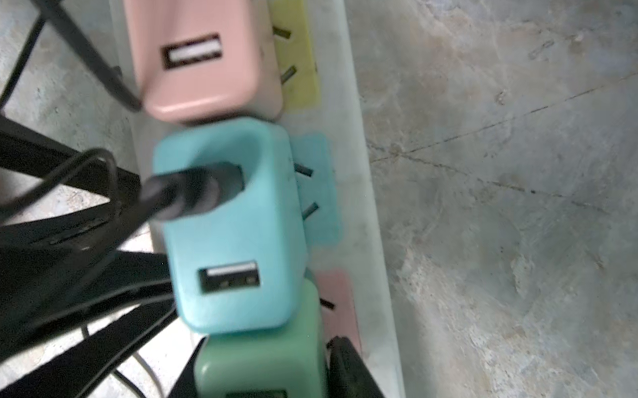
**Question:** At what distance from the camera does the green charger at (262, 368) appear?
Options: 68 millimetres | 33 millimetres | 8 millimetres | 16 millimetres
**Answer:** 68 millimetres

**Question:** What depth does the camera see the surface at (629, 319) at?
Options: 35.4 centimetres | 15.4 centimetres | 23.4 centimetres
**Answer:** 15.4 centimetres

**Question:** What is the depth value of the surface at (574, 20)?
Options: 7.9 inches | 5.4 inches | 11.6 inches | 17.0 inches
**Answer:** 5.4 inches

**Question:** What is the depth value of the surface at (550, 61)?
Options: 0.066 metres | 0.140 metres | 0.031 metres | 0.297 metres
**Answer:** 0.140 metres

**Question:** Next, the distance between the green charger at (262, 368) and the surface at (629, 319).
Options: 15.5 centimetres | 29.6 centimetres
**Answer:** 15.5 centimetres

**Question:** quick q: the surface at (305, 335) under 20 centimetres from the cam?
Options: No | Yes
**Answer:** Yes

